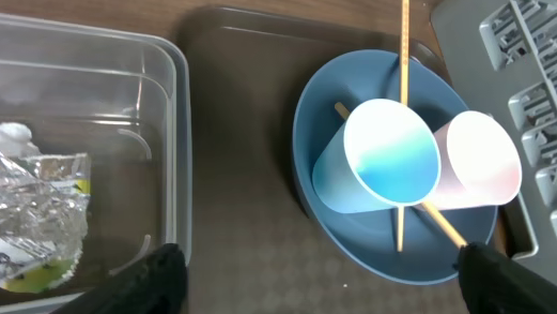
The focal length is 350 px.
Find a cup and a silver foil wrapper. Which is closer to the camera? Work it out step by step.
Cup: pixel (375, 169), depth ~ 30.1 cm
Silver foil wrapper: pixel (31, 195), depth ~ 18.9 cm
Comparison: 18.9 < 30.1
Closer: silver foil wrapper
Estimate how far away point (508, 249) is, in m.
0.360
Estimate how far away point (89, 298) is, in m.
0.063
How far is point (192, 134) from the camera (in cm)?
27.5
